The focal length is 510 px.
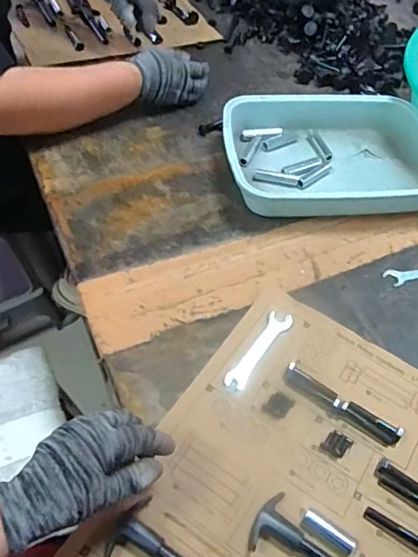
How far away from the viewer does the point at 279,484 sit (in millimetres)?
486

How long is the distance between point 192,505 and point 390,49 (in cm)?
93.3

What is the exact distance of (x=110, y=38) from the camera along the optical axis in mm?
1034

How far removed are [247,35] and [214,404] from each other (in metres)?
0.853

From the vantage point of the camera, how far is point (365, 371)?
564 millimetres

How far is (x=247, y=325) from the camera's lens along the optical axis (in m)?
0.595

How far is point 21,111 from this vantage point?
0.727 metres

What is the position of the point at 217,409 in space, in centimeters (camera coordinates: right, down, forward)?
(0.9, 13.7, 53.8)

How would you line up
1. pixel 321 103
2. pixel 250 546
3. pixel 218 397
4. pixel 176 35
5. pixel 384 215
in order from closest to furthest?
pixel 250 546
pixel 218 397
pixel 384 215
pixel 321 103
pixel 176 35

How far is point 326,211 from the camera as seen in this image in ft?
2.335

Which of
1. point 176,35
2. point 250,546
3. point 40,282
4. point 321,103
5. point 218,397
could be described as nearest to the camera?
point 250,546

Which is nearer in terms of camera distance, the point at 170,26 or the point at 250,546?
the point at 250,546

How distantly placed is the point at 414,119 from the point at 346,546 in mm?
630

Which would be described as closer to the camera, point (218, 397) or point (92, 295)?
point (218, 397)

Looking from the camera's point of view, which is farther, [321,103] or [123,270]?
[321,103]

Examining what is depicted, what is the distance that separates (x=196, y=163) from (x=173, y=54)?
189 mm

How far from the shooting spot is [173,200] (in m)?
0.739

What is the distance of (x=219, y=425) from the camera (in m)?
0.527

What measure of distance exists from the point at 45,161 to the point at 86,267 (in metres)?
0.230

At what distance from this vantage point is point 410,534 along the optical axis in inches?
18.21

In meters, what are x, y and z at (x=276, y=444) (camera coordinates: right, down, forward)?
(0.069, 0.168, 0.515)

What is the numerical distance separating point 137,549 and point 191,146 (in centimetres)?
57.9

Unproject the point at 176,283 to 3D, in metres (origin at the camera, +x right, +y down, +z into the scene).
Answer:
(-0.039, 0.007, 0.643)
